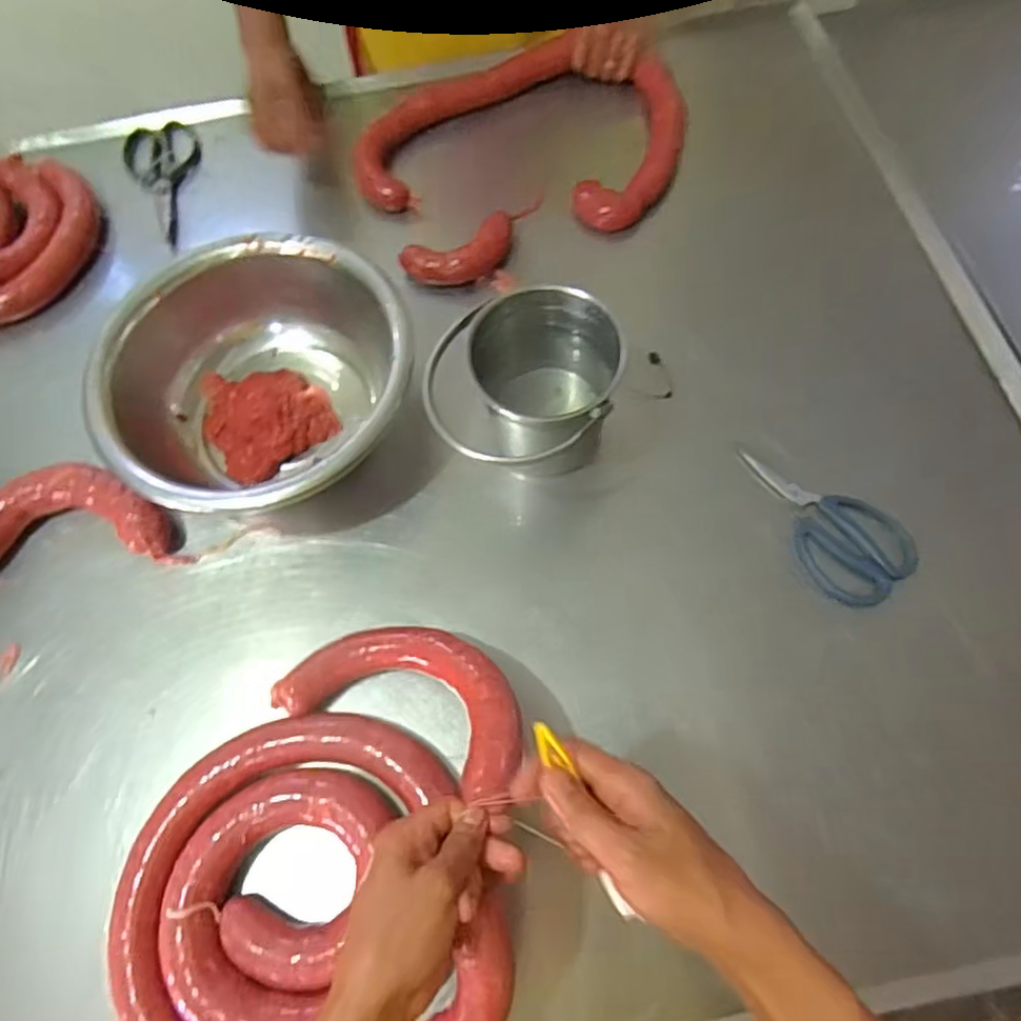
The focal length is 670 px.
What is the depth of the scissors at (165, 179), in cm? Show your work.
Edge pixels: (123, 144), (178, 244)
Physical span across the view ≈ 14.4 cm
Span in pixels = √((178 − 123)² + (244 − 144)²) = 114 px
Distance = focal length × physical span ÷ span in pixels = 670 × 14.4 ÷ 114 = 84.6 cm
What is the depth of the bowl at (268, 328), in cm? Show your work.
Edge pixels: (84, 375), (409, 373)
Physical span across the view ≈ 31.9 cm
Span in pixels = √((409 − 84)² + (375 − 373)²) = 325 px
Distance = focal length × physical span ÷ span in pixels = 670 × 31.9 ÷ 325 = 65.8 cm
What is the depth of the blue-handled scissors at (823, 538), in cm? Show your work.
Edge pixels: (738, 456), (917, 551)
Physical span across the view ≈ 19.0 cm
Span in pixels = √((917 − 738)² + (551 − 456)²) = 203 px
Distance = focal length × physical span ÷ span in pixels = 670 × 19.0 ÷ 203 = 62.7 cm
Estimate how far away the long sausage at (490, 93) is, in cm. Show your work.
Edge pixels: (363, 133), (680, 160)
Physical span across the view ≈ 38.5 cm
Span in pixels = √((680 − 363)² + (160 − 133)²) = 318 px
Distance = focal length × physical span ÷ span in pixels = 670 × 38.5 ÷ 318 = 81.1 cm
